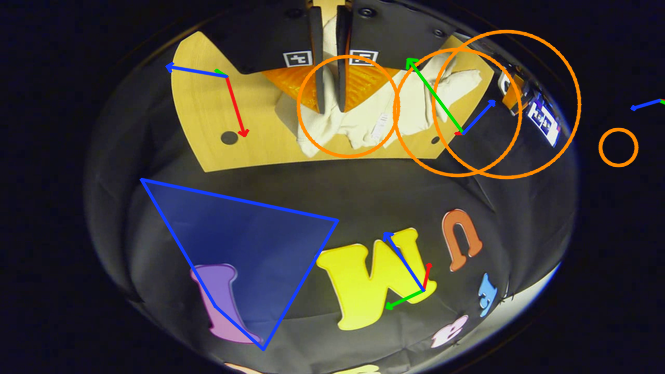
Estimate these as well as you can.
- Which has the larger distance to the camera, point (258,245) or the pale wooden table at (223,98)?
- point (258,245)
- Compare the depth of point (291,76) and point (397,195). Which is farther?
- point (397,195)
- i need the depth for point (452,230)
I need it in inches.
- 22.1 in
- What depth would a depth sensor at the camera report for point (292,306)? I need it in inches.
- 12.0 in
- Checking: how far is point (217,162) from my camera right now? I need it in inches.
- 18.3 in
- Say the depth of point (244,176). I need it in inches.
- 20.2 in
